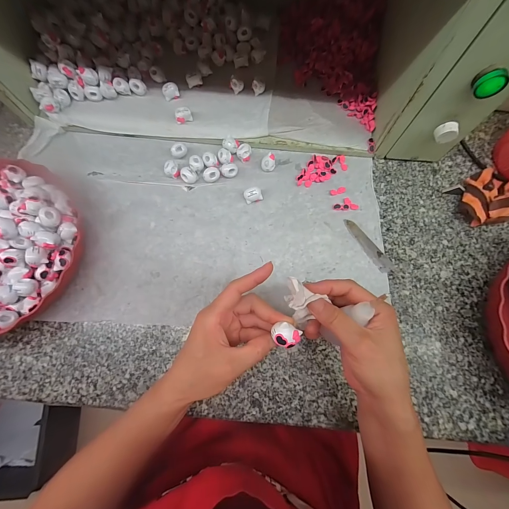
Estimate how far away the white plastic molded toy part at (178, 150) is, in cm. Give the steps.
Edge pixels: (170, 150), (187, 150)
Physical span ≈ 2.8 cm
Span in the image = 187 - 170 = 17 px
Focal length ≈ 240 px
Depth = focal length · physical span / span in the image = 240 · 2.8 / 17 = 39.5 cm
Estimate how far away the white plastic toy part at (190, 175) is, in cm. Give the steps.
Edge pixels: (180, 175), (198, 175)
Physical span ≈ 2.8 cm
Span in the image = 198 - 180 = 18 px
Depth = focal length · physical span / span in the image = 240 · 2.8 / 18 = 37.3 cm
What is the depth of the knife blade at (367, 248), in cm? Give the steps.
Edge pixels: (345, 219), (390, 271)
Physical span ≈ 10.0 cm
Span in the image = √((390 - 345)² + (271 - 219)²) = 69 px
Depth = focal length · physical span / span in the image = 240 · 10.0 / 69 = 34.8 cm
